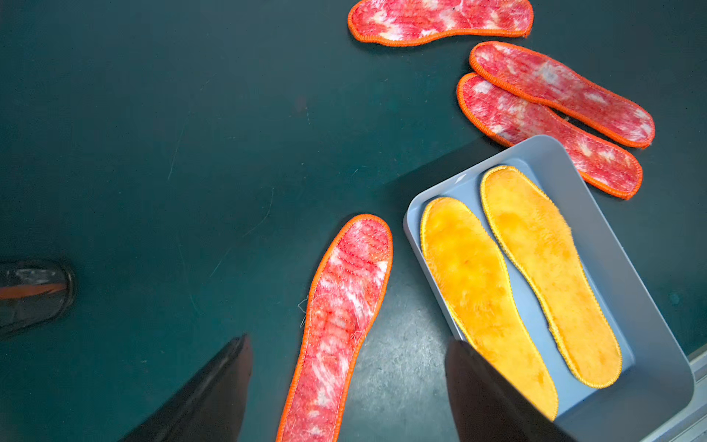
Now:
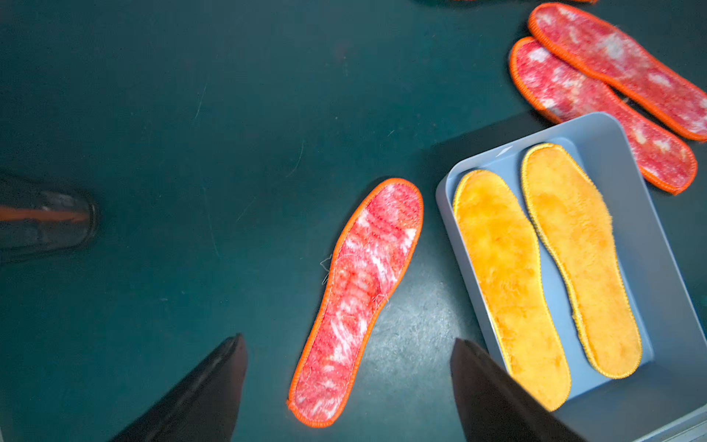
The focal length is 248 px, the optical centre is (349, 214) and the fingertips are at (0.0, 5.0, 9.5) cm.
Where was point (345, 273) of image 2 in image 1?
[321, 313]
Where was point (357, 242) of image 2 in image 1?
[331, 281]
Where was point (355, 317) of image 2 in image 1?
[335, 356]
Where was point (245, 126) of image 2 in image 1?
[216, 180]
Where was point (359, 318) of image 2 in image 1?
[340, 357]
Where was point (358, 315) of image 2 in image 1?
[339, 354]
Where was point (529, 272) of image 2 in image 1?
[500, 290]
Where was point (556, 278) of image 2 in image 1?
[527, 293]
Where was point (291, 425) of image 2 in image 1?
out of view
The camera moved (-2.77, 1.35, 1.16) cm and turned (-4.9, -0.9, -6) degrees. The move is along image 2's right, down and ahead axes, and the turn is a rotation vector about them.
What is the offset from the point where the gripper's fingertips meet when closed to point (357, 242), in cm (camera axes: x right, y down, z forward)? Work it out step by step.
In image 1: (331, 281)
Lens distortion: small
Without the rotation = (331, 281) rotated by (4.9, 0.9, 6) degrees = (330, 257)
Shift in x = 330 - 357 = -27 px
Pixels from centre = 330 - 349 = -19 px
Depth = (focal length × move right - pixels from centre × move ahead) / shift = (248 × (-2.77) - (-19) × 1.16) / (-27) = (-686.96 - (-22.04)) / (-27) = -664.92 / (-27) = 24.6 cm
Right of the camera = (x - centre x) × depth / focal length = (357 - 349) × 24.6 / 248 = 0.8 cm
Down from the camera = (y - centre y) × depth / focal length = (242 - 214) × 24.6 / 248 = 2.8 cm
Offset = (right, down, depth) - fingertips = (0.8, 2.8, 24.6) - (0.0, 5.0, 9.5) = (0.8, -2.2, 15.1) cm
If I closed now, would that point be between the fingertips? no
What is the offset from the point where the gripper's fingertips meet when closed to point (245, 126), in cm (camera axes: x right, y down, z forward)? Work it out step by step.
In image 1: (216, 180)
Lens distortion: small
Without the rotation = (216, 180) rotated by (4.9, 0.9, 6) degrees = (224, 145)
Shift in x = 224 - 245 = -21 px
Pixels from centre = 224 - 349 = -125 px
Depth = (focal length × move right - pixels from centre × move ahead) / shift = (248 × (-2.77) - (-125) × 1.16) / (-21) = (-686.96 - (-145)) / (-21) = -541.96 / (-21) = 25.8 cm
Right of the camera ≈ -10.9 cm
Down from the camera ≈ -8.6 cm
Offset = (right, down, depth) - fingertips = (-10.9, -8.6, 25.8) - (0.0, 5.0, 9.5) = (-10.9, -13.6, 16.3) cm
If I closed now, would that point be between the fingertips? no
